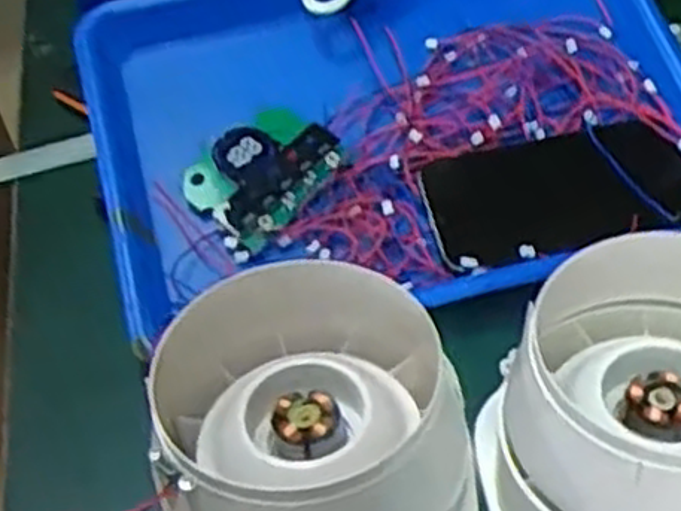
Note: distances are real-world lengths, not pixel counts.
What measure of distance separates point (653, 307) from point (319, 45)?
0.274 meters

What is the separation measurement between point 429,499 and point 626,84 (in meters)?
0.313

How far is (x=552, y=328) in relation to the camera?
46.3 cm

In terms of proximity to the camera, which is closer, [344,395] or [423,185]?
[344,395]

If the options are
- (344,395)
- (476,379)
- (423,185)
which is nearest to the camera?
(344,395)

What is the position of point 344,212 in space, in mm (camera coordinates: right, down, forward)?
(2, -23, 561)

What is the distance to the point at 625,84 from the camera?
1.961 ft

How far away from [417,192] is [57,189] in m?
0.243

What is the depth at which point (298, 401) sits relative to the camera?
42.4 centimetres

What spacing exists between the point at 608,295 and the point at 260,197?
7.85 inches

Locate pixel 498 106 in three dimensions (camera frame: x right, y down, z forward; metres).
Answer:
(0.091, -0.086, 0.598)

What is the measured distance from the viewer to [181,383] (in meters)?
0.463

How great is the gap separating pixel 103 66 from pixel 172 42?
0.169ft

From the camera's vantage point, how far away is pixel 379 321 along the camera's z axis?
44.8 cm

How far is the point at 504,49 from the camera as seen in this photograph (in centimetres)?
62.2

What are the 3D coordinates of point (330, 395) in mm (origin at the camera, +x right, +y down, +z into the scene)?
(-4, 58, 426)

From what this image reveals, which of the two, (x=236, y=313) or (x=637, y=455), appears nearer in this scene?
(x=637, y=455)

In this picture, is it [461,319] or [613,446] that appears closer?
[613,446]

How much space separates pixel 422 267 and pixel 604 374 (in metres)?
0.141

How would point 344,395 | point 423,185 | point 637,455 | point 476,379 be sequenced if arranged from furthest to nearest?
point 423,185
point 476,379
point 344,395
point 637,455

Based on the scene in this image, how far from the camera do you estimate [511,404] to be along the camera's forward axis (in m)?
0.431

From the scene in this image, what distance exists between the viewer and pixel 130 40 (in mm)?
622

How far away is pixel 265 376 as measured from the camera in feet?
1.443
